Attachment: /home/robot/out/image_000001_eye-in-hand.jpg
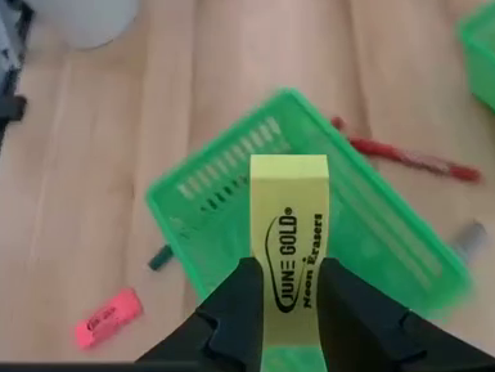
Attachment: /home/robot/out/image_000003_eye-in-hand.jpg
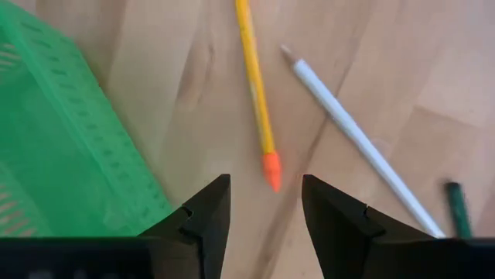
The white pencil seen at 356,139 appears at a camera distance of 15 cm.
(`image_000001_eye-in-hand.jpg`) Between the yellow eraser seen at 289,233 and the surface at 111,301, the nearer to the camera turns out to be the yellow eraser seen at 289,233.
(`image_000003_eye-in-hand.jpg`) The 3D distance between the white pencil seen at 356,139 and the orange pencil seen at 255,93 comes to 7 cm.
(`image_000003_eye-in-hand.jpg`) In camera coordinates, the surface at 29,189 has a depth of 16 cm.
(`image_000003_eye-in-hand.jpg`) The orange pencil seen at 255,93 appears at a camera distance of 15 cm.
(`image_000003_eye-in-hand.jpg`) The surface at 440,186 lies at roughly 16 cm from the camera.
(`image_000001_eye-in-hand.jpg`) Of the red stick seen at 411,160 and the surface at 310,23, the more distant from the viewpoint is the surface at 310,23.
